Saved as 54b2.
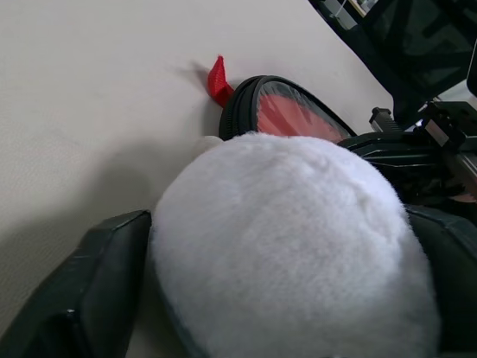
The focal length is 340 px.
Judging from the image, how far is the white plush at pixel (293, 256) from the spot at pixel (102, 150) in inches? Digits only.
3.3
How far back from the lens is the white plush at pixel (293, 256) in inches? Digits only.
2.7
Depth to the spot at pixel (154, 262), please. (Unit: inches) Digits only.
3.4
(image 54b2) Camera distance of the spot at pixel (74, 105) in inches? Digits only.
4.9
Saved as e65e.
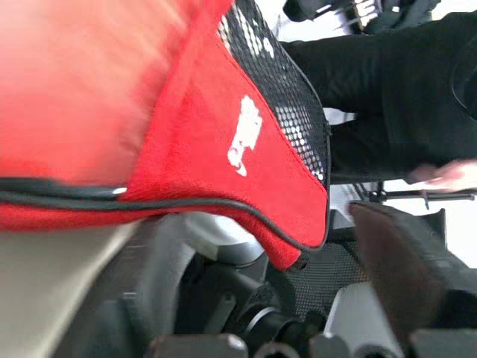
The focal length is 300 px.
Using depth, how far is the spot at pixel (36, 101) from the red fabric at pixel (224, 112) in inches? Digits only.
2.9
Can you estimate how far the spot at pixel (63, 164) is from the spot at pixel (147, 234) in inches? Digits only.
1.3
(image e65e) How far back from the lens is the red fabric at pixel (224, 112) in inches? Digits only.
5.3
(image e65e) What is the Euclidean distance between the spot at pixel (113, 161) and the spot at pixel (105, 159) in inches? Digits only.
0.1
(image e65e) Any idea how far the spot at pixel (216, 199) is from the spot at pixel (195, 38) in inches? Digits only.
2.8
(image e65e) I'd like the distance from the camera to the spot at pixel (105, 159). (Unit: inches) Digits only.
3.8
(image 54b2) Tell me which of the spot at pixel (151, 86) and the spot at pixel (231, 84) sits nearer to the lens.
spot at pixel (151, 86)
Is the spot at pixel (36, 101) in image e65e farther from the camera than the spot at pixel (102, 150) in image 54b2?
no
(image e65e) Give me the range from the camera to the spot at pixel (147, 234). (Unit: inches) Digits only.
3.4
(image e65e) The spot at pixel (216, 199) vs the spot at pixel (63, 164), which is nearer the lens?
spot at pixel (63, 164)
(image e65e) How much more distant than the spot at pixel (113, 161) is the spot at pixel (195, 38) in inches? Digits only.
1.1
